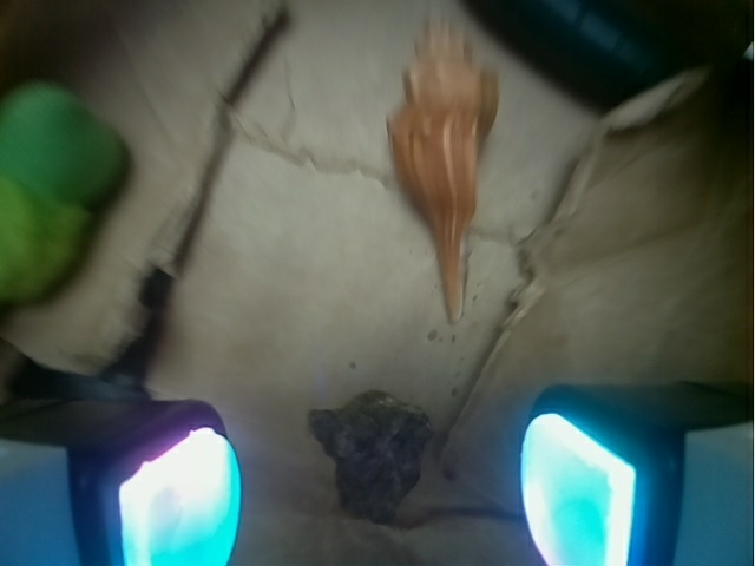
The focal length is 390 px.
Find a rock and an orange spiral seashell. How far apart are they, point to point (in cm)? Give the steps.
Rock: at (375, 454), depth ≈ 10.1 cm
Orange spiral seashell: at (445, 153), depth ≈ 9.1 cm
Difference across the image ≈ 7.7 cm
Depth difference = 10.1 - 9.1 = 1.0 cm
Total distance = √(difference across the image² + depth difference²) = √(7.7² + 1.0²) = 7.8 cm
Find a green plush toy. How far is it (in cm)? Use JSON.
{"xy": [47, 199], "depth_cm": 9.5}
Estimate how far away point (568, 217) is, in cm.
10.8
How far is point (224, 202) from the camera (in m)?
0.12
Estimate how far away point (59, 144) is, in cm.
9.4
